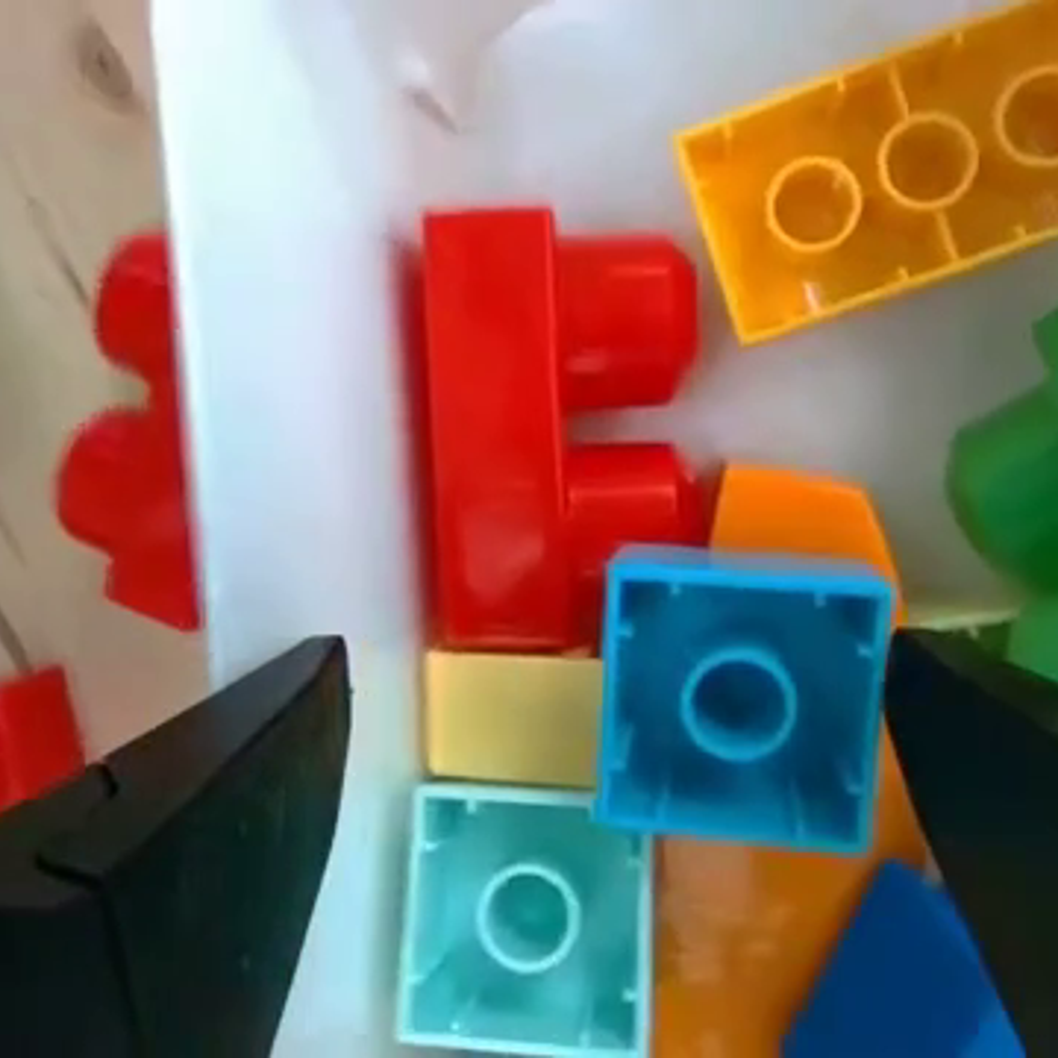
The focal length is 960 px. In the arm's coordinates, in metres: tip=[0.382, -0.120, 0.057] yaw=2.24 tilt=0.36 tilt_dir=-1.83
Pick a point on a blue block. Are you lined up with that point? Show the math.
Blue block: at (742, 692)
Going straight down, the gripper lands at: (651, 675)
Offset right in the picture ≈ 0.012 m
Offset up in the picture ≈ -0.001 m
Picture right, in the arm's axes = (cos(yaw), sin(yaw)) = (cos(2.24), sin(2.24)) = (-0.620, 0.784)
Picture up, in the arm's axes = (-sin(yaw), cos(yaw)) = (-0.784, -0.620)
Move = offset right * picture right + offset up * picture up = 0.012 * (-0.620, 0.784) + (-0.001) * (-0.784, -0.620) = (-0.007, 0.010) m
Goal = tip + move = (0.382, -0.120) + (-0.007, 0.010) = (0.375, -0.110) m
Distance to move = sqrt((-0.007)^2 + 0.010^2) = 0.012 m
Lined up (within 0.02 m)? 0.012 < 0.02, so yes
